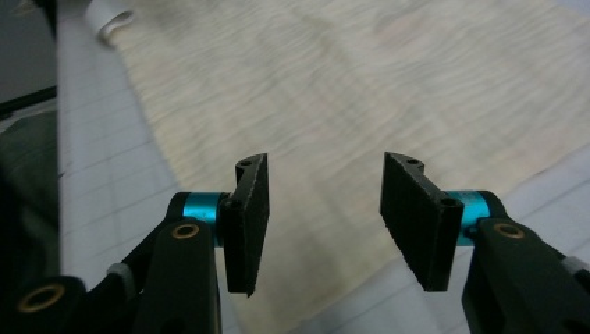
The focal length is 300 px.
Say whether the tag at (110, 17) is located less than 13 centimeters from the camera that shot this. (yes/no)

no

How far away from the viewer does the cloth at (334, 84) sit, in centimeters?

19.5

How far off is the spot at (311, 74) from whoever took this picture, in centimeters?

20.3

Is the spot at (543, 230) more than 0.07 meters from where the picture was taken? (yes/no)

yes

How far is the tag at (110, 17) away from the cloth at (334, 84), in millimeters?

210

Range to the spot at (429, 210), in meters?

0.074

